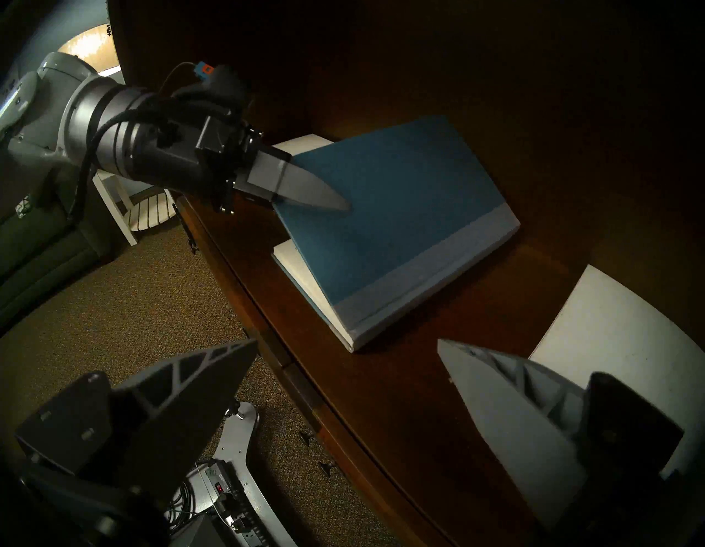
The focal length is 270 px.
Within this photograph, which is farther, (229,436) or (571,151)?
(229,436)

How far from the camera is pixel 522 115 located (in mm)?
238

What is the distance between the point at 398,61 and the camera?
0.312 m

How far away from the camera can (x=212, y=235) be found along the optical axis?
35.8 centimetres

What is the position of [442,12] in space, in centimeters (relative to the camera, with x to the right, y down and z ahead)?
(10.3, -27.8, 23.4)

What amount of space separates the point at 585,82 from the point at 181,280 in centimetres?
166.9

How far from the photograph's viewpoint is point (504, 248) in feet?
0.987

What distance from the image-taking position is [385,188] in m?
0.233

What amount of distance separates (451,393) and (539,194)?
0.228m

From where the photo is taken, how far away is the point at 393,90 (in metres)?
0.343

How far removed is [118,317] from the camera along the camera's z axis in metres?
1.238

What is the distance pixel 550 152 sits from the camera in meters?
0.235

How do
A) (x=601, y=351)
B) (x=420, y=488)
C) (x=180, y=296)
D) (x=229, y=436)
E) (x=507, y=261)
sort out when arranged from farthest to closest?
(x=180, y=296) > (x=229, y=436) > (x=507, y=261) > (x=601, y=351) > (x=420, y=488)

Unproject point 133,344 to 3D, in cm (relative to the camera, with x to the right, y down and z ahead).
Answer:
(-100.1, 34.3, 112.3)

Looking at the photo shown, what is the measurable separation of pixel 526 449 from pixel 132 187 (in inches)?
112.80

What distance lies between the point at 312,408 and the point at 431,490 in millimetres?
102

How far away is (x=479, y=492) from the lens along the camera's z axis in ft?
0.476

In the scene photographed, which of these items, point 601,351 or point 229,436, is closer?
point 601,351

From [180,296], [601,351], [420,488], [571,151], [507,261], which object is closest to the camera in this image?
[420,488]

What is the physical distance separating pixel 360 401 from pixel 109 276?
1950 mm

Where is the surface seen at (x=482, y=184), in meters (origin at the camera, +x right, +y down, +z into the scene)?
(0.153, -0.099, 0.290)

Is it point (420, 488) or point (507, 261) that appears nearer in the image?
point (420, 488)

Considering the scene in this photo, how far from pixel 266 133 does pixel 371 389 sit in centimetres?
52.5
